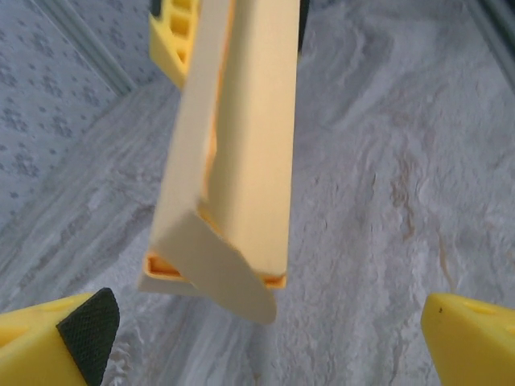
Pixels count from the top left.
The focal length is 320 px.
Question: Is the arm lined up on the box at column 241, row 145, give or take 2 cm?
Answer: no

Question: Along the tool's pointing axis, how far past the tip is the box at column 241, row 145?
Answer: 0.027 m

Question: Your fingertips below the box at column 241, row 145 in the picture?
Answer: yes

